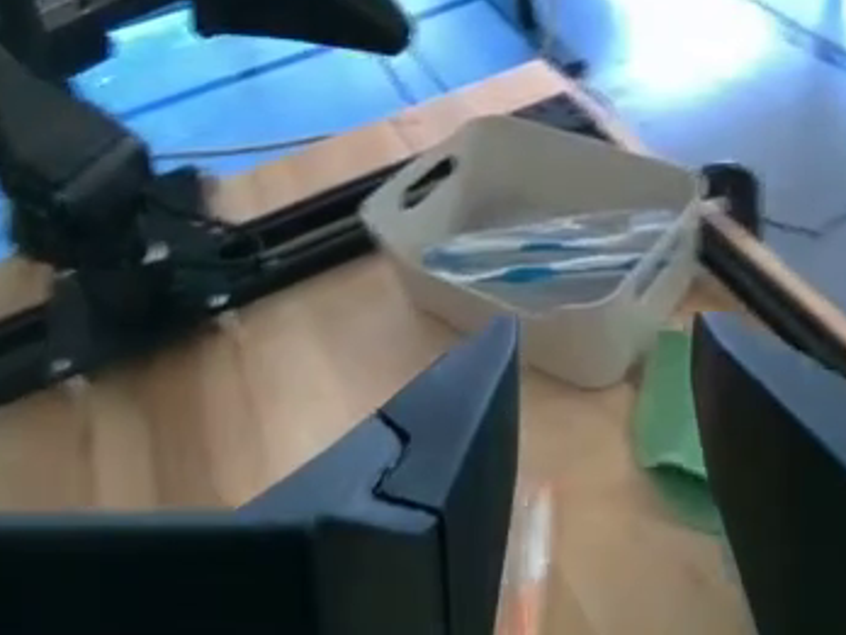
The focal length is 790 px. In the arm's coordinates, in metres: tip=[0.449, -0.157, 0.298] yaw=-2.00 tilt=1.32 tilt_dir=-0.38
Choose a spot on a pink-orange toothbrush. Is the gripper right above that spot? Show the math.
Pink-orange toothbrush: at (526, 558)
Where the gripper would land: below the picture
Error right in the picture ≈ -0.071 m
Error up in the picture ≈ 0.140 m
Picture right, in the arm's axes = (cos(yaw), sin(yaw)) = (cos(-2.00), sin(-2.00)) = (-0.416, -0.909)
Picture up, in the arm's axes = (-sin(yaw), cos(yaw)) = (0.909, -0.416)
Move = error right × picture right + error up × picture up = -0.071 × (-0.416, -0.909) + 0.140 × (0.909, -0.416) = (0.157, 0.006) m
New position = tip + move = (0.449, -0.157) + (0.157, 0.006) = (0.606, -0.151) m
Length of the move = √(0.157² + 0.006²) = 0.157 m
Lined up (within 0.02 m)? 0.157 ≥ 0.02, so no
